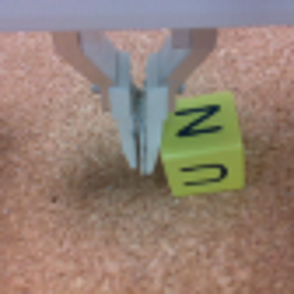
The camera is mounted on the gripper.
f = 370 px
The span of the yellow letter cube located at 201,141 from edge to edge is 34 millimetres.
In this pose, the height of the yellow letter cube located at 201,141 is 37 millimetres.
